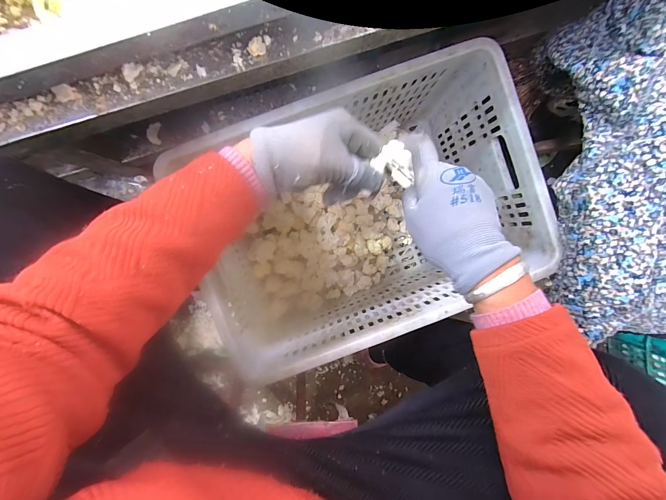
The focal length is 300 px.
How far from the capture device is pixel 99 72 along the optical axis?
0.940 feet

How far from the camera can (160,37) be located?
0.24 m

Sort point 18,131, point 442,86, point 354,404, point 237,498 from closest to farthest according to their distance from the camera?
point 237,498, point 18,131, point 442,86, point 354,404

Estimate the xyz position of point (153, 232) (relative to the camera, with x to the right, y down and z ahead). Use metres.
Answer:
(-0.127, -0.012, 0.215)

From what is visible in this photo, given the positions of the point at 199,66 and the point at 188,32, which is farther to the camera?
the point at 199,66

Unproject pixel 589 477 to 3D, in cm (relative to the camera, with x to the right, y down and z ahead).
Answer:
(16.6, 14.7, 19.6)

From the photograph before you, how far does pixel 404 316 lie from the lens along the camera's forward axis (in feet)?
1.51

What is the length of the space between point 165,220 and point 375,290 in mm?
495

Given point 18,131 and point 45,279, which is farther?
point 18,131

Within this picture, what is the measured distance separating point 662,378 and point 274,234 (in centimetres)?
87.4

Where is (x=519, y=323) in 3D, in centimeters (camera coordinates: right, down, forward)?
(13.7, 5.4, 22.3)

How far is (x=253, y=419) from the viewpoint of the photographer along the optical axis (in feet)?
2.29

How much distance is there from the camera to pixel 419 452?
307 millimetres

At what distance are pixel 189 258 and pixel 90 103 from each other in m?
0.20

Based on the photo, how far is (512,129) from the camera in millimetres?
446

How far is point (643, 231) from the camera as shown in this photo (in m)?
0.33

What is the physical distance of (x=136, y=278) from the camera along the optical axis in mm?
211

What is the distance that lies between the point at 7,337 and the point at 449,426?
352 millimetres

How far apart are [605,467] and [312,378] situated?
58.9 centimetres

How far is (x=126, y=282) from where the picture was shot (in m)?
0.21

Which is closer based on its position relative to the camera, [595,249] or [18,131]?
[18,131]

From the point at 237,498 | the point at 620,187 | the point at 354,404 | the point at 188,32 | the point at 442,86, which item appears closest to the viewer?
the point at 237,498

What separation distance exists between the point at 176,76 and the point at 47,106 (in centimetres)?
12.4
